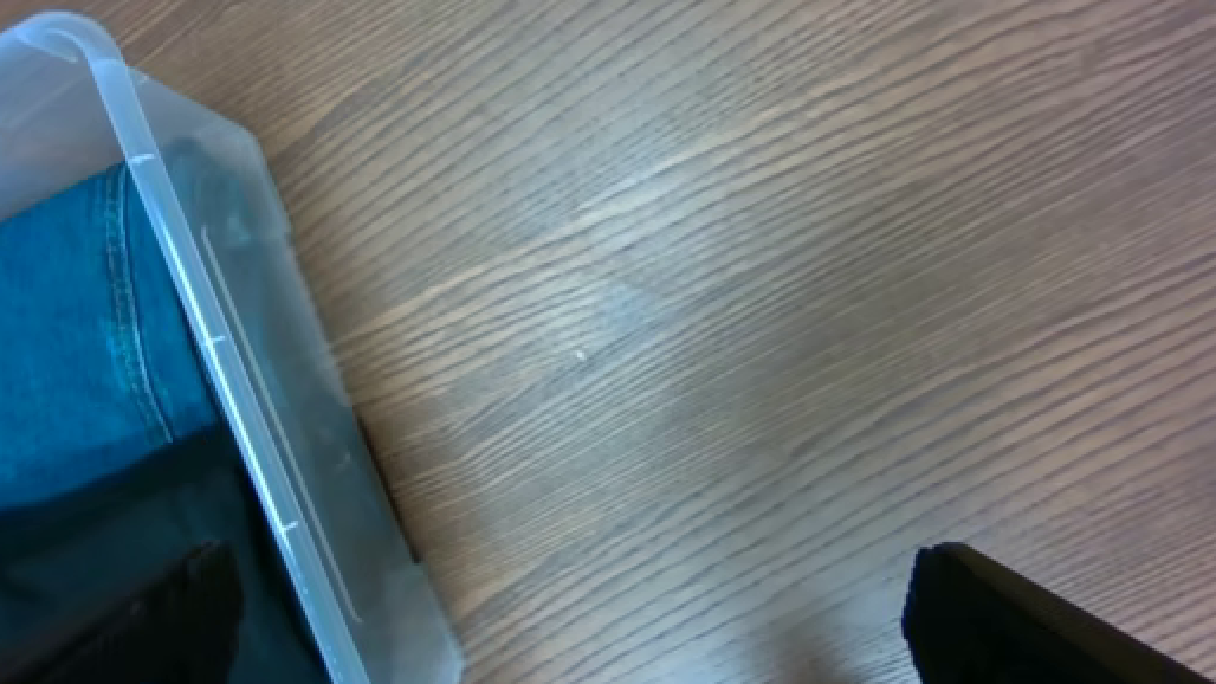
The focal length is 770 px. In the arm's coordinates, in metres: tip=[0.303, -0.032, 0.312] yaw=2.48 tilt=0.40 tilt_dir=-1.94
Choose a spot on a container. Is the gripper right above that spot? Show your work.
Container: at (36, 110)
Going straight down, the gripper lands at: (648, 339)
Gap right in the image ≈ -0.290 m
Gap up in the image ≈ 0.111 m
Image right, in the arm's axes = (cos(yaw), sin(yaw)) = (cos(2.48), sin(2.48)) = (-0.789, 0.614)
Image up, in the arm's axes = (-sin(yaw), cos(yaw)) = (-0.614, -0.789)
Move = gap right · image right + gap up · image up = -0.290 · (-0.789, 0.614) + 0.111 · (-0.614, -0.789) = (0.161, -0.266) m
New position = tip + move = (0.303, -0.032) + (0.161, -0.266) = (0.464, -0.298) m
Distance to move = √(0.161² + (-0.266)²) = 0.311 m
Lined up (within 0.02 m)? 0.311 ≥ 0.02, so no
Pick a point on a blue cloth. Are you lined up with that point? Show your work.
Blue cloth: at (55, 377)
Going straight down, the gripper lands at: (648, 339)
Gap right in the image ≈ -0.293 m
Gap up in the image ≈ -0.019 m
Image right, in the arm's axes = (cos(yaw), sin(yaw)) = (cos(2.48), sin(2.48)) = (-0.789, 0.614)
Image up, in the arm's axes = (-sin(yaw), cos(yaw)) = (-0.614, -0.789)
Move = gap right · image right + gap up · image up = -0.293 · (-0.789, 0.614) + (-0.019) · (-0.614, -0.789) = (0.243, -0.165) m
New position = tip + move = (0.303, -0.032) + (0.243, -0.165) = (0.546, -0.197) m
Distance to move = √(0.243² + (-0.165)²) = 0.294 m
Lined up (within 0.02 m)? 0.294 ≥ 0.02, so no
